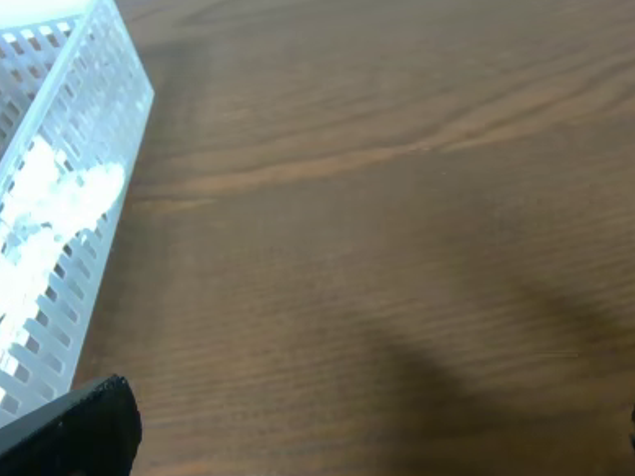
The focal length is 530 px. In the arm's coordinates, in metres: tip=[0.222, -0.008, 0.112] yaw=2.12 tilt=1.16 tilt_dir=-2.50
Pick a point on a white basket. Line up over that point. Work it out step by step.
White basket: at (5, 111)
Going straight down, the gripper lands: below the picture
Offset right in the picture ≈ -0.301 m
Offset up in the picture ≈ 0.283 m
Picture right, in the arm's axes = (cos(yaw), sin(yaw)) = (cos(2.12), sin(2.12)) = (-0.522, 0.853)
Picture up, in the arm's axes = (-sin(yaw), cos(yaw)) = (-0.853, -0.522)
Move = offset right × picture right + offset up × picture up = -0.301 × (-0.522, 0.853) + 0.283 × (-0.853, -0.522) = (-0.084, -0.404) m
Goal = tip + move = (0.222, -0.008) + (-0.084, -0.404) = (0.138, -0.412) m
Distance to move = √((-0.084)² + (-0.404)²) = 0.413 m
Lined up before the move (within 0.02 m)? 0.413 ≥ 0.02, so no
